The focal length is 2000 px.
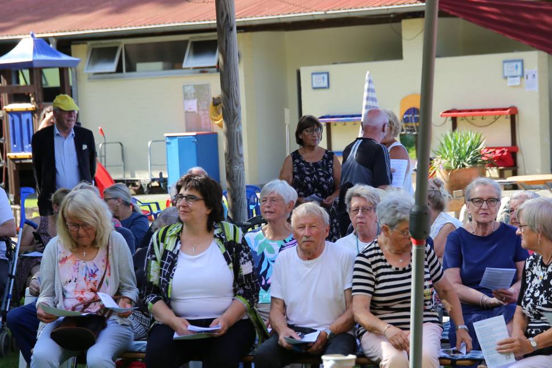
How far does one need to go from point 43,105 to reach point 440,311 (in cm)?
2612

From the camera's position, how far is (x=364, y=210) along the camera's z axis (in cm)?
1198

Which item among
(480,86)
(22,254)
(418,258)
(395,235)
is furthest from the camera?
(480,86)

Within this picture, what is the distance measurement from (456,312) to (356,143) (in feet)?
14.1

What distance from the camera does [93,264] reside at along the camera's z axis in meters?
11.6

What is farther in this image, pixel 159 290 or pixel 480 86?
pixel 480 86

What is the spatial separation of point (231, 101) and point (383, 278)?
634 centimetres

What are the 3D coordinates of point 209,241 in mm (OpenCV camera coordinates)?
(-377, 325, 11387)

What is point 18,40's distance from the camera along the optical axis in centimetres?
4192

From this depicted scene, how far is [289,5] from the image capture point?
1431 inches

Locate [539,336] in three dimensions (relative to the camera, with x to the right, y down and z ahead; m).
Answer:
(1.27, 0.73, 9.64)

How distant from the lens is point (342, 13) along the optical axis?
113ft

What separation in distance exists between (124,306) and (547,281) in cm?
272

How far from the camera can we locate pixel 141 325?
12.0 metres

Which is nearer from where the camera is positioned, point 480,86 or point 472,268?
point 472,268

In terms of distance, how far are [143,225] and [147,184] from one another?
85.4ft

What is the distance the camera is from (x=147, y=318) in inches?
475

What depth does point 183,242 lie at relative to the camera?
1143 cm

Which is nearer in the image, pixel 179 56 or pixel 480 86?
pixel 480 86

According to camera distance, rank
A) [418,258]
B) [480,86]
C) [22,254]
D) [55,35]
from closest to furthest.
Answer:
[418,258] < [22,254] < [480,86] < [55,35]

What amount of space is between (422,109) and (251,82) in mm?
31457

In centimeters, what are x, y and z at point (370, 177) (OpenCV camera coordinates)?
(70, -5, 1475)

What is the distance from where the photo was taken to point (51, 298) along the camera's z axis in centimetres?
1160
